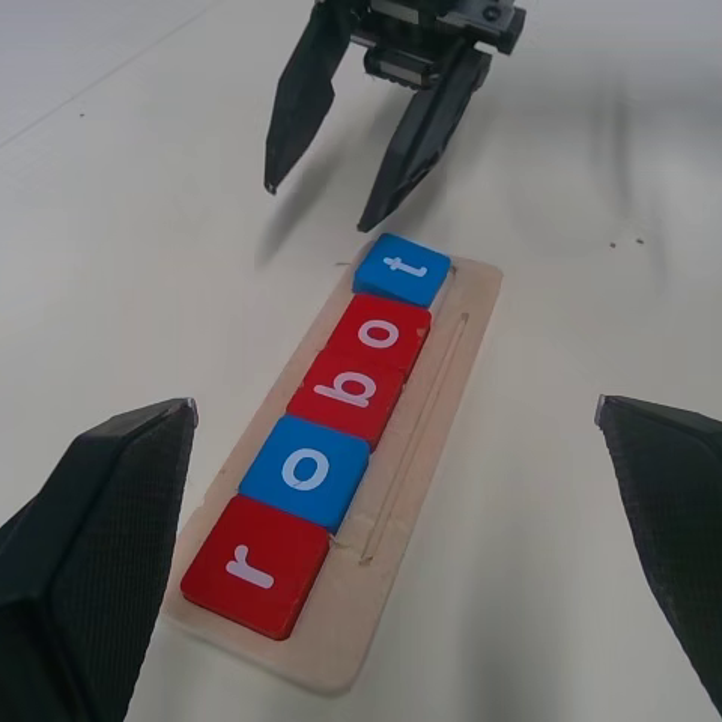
Prompt: How must the wooden tray at pixel (325, 650) translate in the camera frame (left/right, up/down, forward/back) to arrive where the blue block at pixel (309, 467) is? Use centimetres.
Response: left 0.6, then up 4.2, then forward 2.6

Prompt: Is the blue block at pixel (309, 467) slimmer than 1.9 cm? Reply YES or NO.
Response: NO

